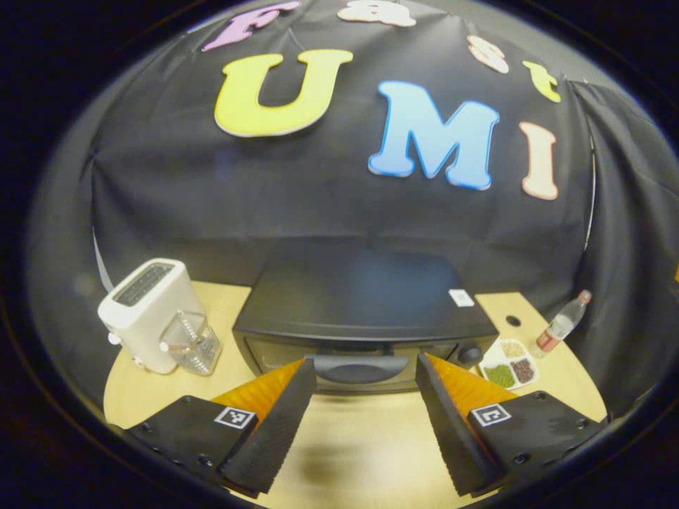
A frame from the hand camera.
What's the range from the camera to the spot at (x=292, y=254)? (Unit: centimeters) 39.6 cm.
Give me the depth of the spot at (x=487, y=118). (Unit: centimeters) 44.4 cm.
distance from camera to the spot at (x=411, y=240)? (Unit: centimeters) 61.0 cm.
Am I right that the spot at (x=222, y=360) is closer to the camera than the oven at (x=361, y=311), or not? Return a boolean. False
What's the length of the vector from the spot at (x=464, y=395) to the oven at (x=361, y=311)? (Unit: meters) 0.193 m.
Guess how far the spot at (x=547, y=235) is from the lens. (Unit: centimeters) 56.9 cm.
